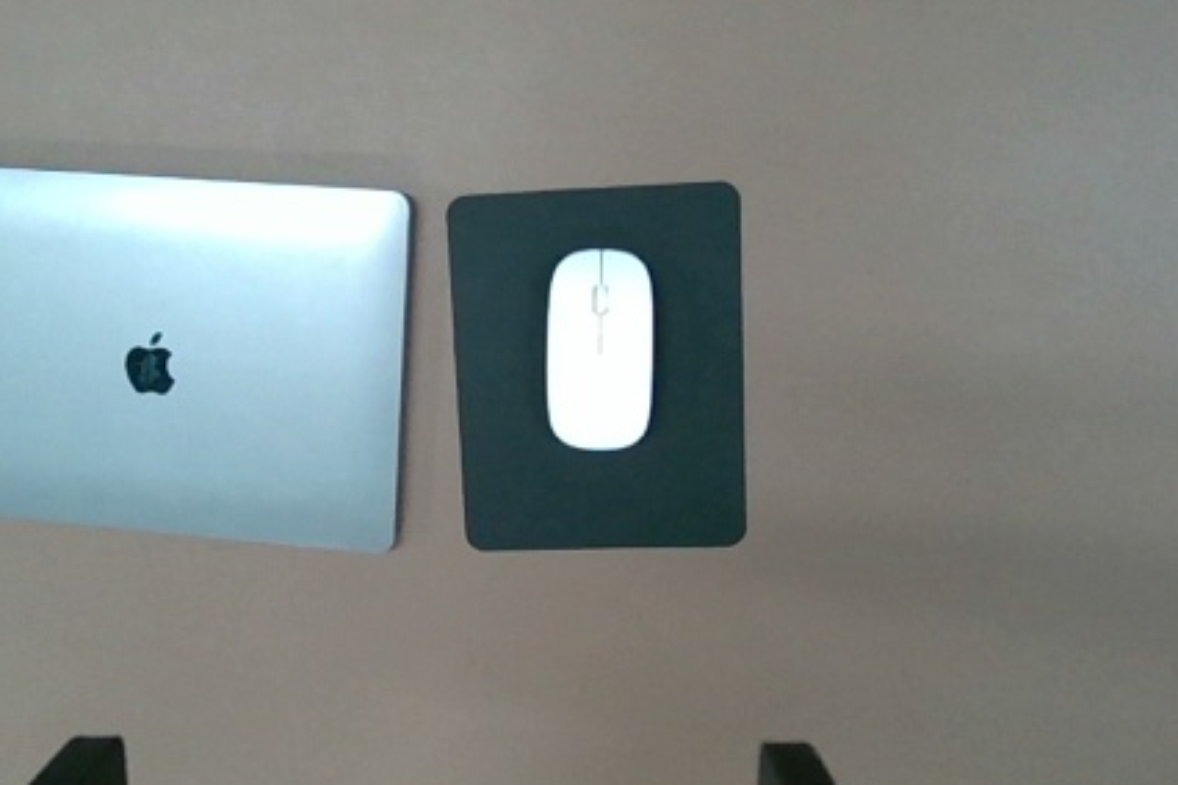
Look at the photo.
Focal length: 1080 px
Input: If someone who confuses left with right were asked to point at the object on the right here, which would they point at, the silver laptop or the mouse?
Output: the silver laptop
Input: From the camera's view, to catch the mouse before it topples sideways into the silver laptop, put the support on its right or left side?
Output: left
